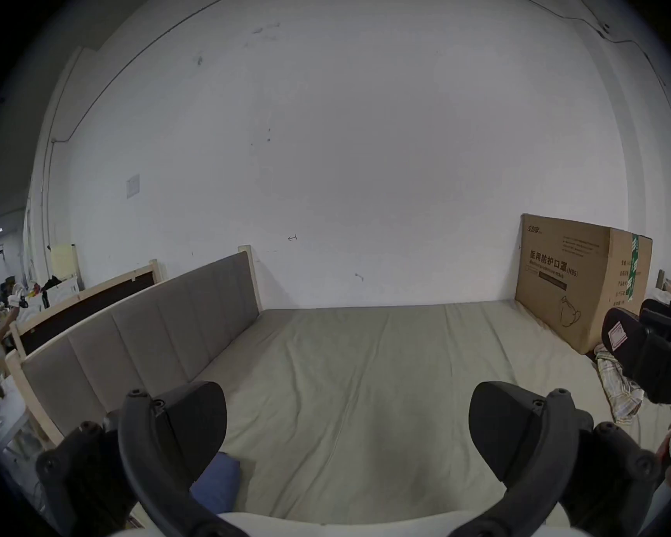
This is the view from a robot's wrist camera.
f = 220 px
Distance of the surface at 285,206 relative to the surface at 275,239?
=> 183 millimetres
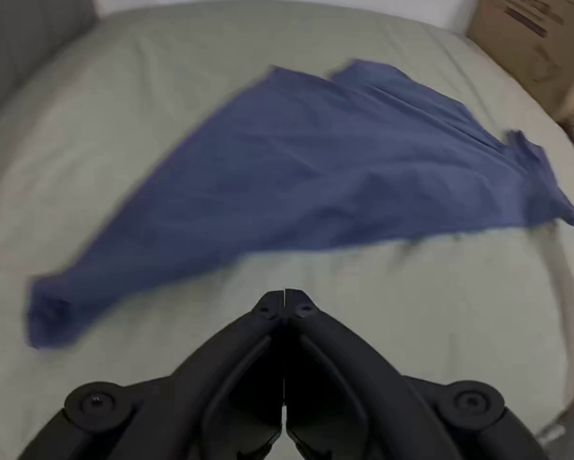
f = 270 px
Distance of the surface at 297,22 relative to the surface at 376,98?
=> 407 millimetres
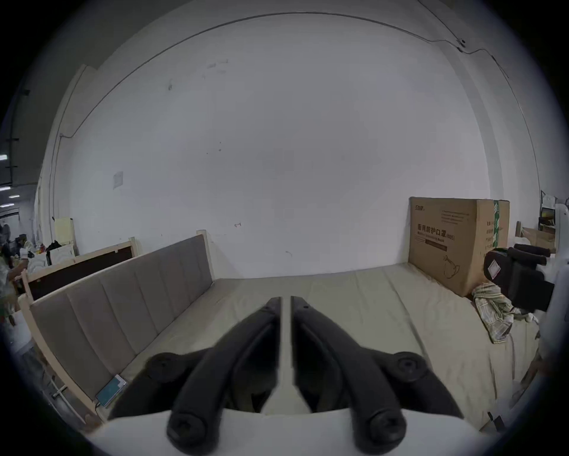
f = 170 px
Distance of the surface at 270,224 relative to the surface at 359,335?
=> 824 millimetres
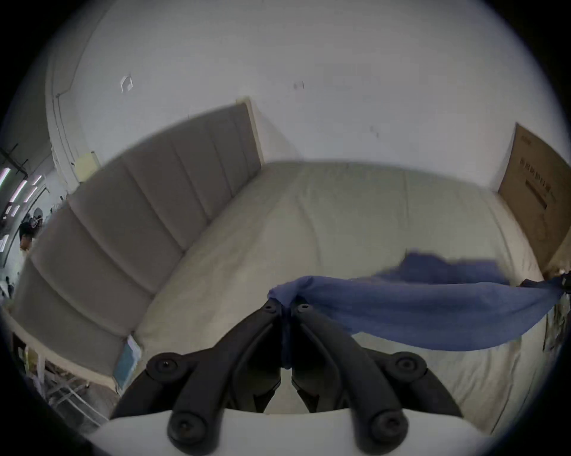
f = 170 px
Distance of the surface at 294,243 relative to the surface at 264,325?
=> 351 millimetres
